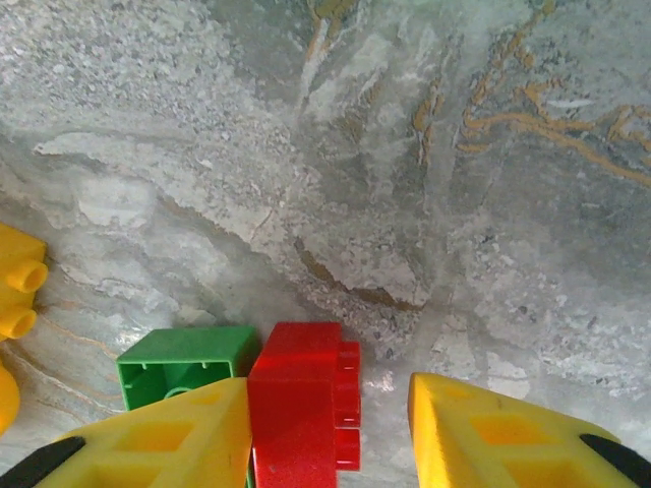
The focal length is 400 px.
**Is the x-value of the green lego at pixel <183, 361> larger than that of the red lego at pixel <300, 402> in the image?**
no

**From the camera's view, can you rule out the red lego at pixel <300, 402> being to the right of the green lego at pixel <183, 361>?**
no

